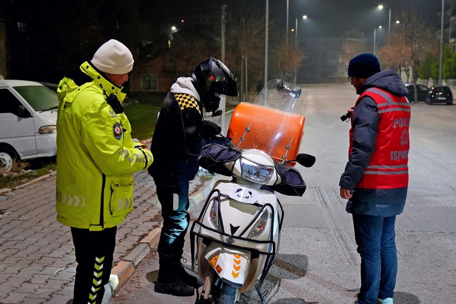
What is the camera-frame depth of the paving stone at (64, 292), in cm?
412.9
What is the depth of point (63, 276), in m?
4.47
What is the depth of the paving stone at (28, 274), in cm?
452.7
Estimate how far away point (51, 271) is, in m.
4.61
